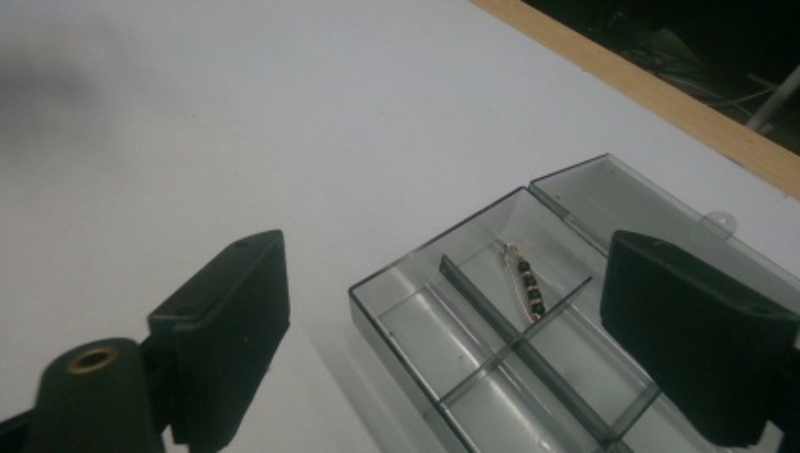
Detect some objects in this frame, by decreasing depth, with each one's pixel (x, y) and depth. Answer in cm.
1. beaded bracelet: [534, 308], 23.6 cm
2. clear plastic compartment box: [446, 319], 23.2 cm

